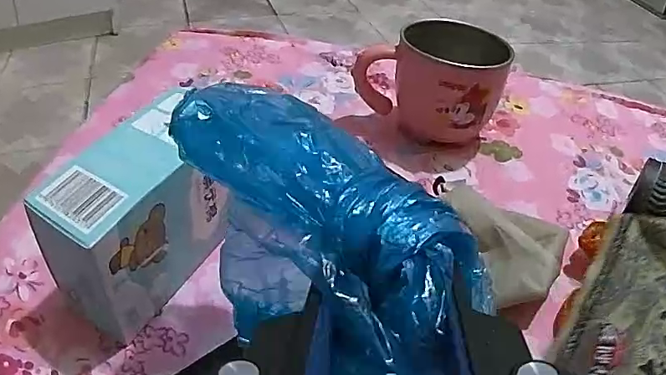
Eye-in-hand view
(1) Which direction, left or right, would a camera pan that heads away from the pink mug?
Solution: left
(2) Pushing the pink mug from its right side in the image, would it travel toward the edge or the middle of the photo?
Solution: the middle
